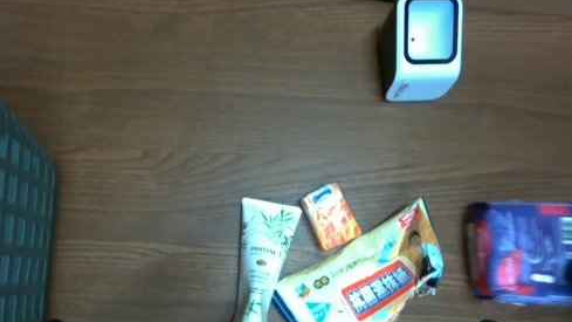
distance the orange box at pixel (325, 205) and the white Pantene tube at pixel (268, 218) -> approximately 75 mm
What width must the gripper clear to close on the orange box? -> approximately 52 mm
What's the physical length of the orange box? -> approximately 74 mm
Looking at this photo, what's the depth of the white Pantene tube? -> approximately 481 mm
